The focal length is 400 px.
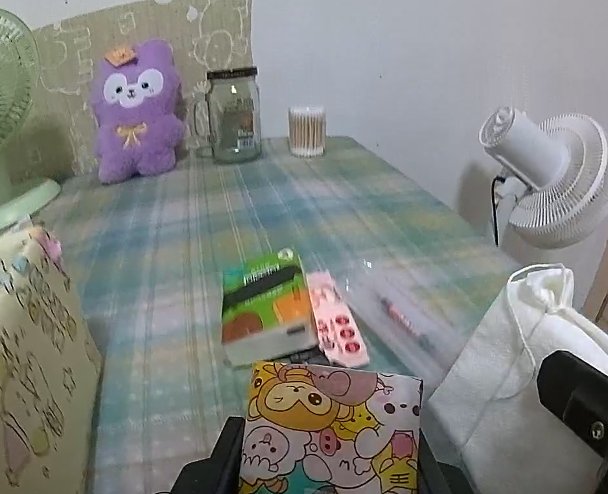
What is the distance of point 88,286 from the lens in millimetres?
301

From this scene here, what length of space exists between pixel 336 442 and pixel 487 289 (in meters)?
0.23

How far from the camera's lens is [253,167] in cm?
54.8

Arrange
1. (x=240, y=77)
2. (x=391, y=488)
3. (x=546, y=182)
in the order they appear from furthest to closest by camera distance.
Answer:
(x=546, y=182)
(x=240, y=77)
(x=391, y=488)

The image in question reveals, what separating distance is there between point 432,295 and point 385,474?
0.21m

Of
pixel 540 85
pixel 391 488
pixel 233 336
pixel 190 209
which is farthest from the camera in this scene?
pixel 540 85

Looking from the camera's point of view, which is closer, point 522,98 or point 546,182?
point 546,182

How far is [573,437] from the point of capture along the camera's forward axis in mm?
92

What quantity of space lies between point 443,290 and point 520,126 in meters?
0.46

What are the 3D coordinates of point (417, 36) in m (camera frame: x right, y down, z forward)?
(0.202, -0.403, 0.652)

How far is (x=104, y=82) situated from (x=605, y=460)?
658mm

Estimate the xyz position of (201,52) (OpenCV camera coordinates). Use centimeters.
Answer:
(-16.6, -32.7, 58.8)

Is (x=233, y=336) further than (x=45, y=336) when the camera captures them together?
Yes

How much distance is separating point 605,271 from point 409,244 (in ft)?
3.54

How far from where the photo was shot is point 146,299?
0.28 metres

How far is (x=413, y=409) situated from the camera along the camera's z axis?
98mm

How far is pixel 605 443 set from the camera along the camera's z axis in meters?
0.07

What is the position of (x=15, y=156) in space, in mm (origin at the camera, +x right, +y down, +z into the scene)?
(-505, -188, 561)

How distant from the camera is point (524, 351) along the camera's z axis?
0.12 m

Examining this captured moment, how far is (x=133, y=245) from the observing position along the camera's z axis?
1.175 feet

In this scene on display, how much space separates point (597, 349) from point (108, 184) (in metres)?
0.60

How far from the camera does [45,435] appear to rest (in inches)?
4.73

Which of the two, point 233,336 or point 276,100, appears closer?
point 233,336
